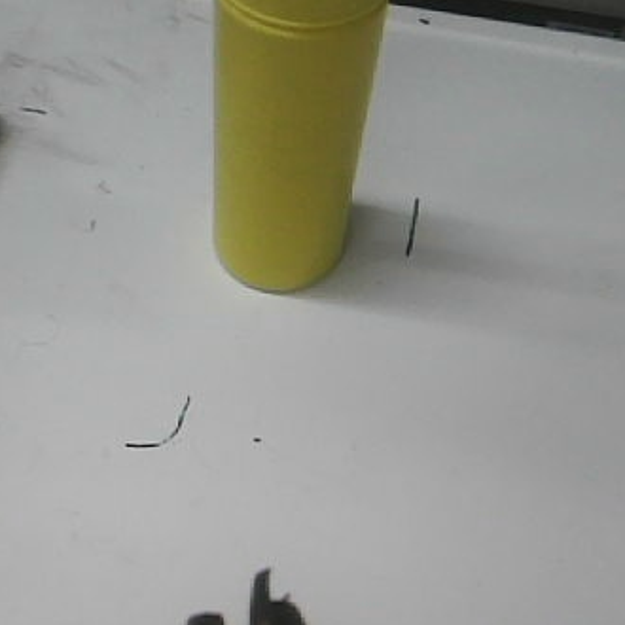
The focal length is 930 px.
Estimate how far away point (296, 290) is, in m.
0.446
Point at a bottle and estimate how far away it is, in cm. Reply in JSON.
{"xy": [296, 57], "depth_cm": 32.9}
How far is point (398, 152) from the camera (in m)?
0.494
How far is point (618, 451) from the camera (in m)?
0.403
